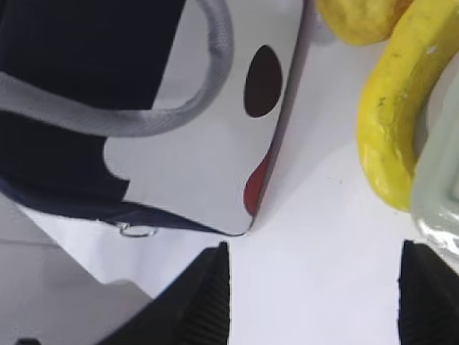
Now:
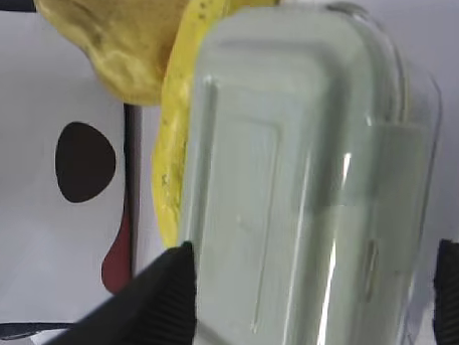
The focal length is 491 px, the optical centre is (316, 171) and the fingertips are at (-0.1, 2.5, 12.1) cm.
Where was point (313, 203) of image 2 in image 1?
out of view
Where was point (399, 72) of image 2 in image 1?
out of view
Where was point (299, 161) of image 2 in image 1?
out of view
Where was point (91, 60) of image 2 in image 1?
out of view
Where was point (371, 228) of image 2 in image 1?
out of view
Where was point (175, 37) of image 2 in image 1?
out of view
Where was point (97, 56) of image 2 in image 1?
out of view
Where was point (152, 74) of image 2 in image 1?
[384, 15]
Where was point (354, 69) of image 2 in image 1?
out of view
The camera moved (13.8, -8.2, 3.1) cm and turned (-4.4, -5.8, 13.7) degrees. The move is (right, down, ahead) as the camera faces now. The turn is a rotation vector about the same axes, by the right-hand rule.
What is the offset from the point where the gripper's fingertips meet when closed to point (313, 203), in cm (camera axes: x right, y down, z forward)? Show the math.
In image 1: out of view, so can't triangulate
Depth ≈ 14.7 cm
Right of the camera = (x - centre x) * depth / focal length = (313 - 316) * 14.7 / 491 = -0.1 cm
Down from the camera = (y - centre y) * depth / focal length = (203 - 171) * 14.7 / 491 = 1.0 cm
Offset = (right, down, depth) - fingertips = (-0.1, 1.0, 14.7) - (-0.1, 2.5, 12.1) = (0.0, -1.5, 2.6) cm
Between the fingers? no
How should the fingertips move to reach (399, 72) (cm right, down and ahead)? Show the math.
In image 1: out of view, so can't triangulate
Depth ≈ 14.2 cm
Right of the camera = (x - centre x) * depth / focal length = (399 - 316) * 14.2 / 491 = 2.4 cm
Down from the camera = (y - centre y) * depth / focal length = (72 - 171) * 14.2 / 491 = -2.9 cm
Offset = (right, down, depth) - fingertips = (2.4, -2.9, 14.2) - (-0.1, 2.5, 12.1) = (2.5, -5.4, 2.1) cm
Between the fingers? no
